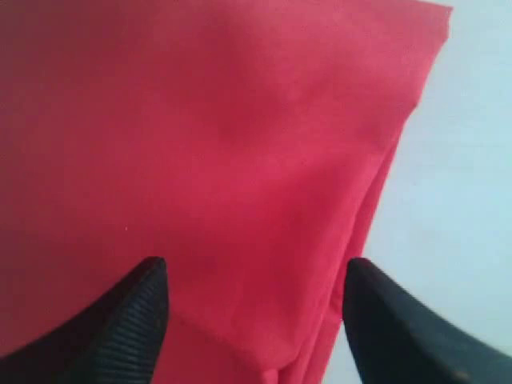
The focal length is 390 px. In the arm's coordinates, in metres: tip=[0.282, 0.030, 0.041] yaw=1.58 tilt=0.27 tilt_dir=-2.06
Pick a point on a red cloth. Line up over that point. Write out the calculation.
Red cloth: pixel (216, 136)
Where the gripper would land: (283, 232)
Error right in the image ≈ -0.030 m
Error up in the image ≈ 0.038 m
Image right, in the arm's axes = (cos(yaw), sin(yaw)) = (cos(1.58), sin(1.58)) = (-0.009, 1.000)
Image up, in the arm's axes = (-sin(yaw), cos(yaw)) = (-1.000, -0.009)
Move = error right × image right + error up × image up = -0.030 × (-0.009, 1.000) + 0.038 × (-1.000, -0.009) = (-0.038, -0.030) m
Target = tip + move = (0.282, 0.030) + (-0.038, -0.030) = (0.244, 0.000) m
Distance to move = √((-0.038)² + (-0.030)²) = 0.048 m
Lined up before the move (within 0.02 m)? 0.048 ≥ 0.02, so no
